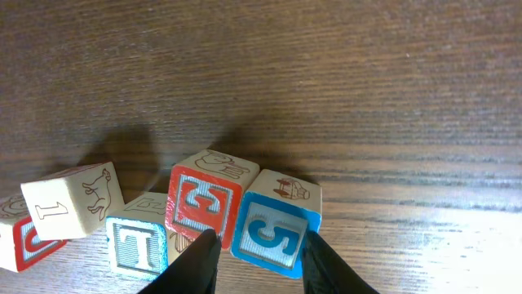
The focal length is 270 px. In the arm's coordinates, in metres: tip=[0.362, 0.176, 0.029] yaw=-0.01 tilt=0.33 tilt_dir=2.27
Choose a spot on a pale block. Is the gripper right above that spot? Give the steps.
Pale block: at (73, 197)
Going straight down, the gripper lands at: (262, 234)
Offset right in the image ≈ -0.089 m
Offset up in the image ≈ 0.006 m
Image right, in the arm's axes = (cos(yaw), sin(yaw)) = (cos(-0.01), sin(-0.01)) = (1.000, -0.010)
Image up, in the arm's axes = (-sin(yaw), cos(yaw)) = (0.010, 1.000)
Move = offset right · image right + offset up · image up = -0.089 · (1.000, -0.010) + 0.006 · (0.010, 1.000) = (-0.089, 0.007) m
Target = tip + move = (0.362, 0.176) + (-0.089, 0.007) = (0.273, 0.183) m
Length of the move = √((-0.089)² + 0.007²) = 0.089 m
Lined up (within 0.02 m)? 0.089 ≥ 0.02, so no
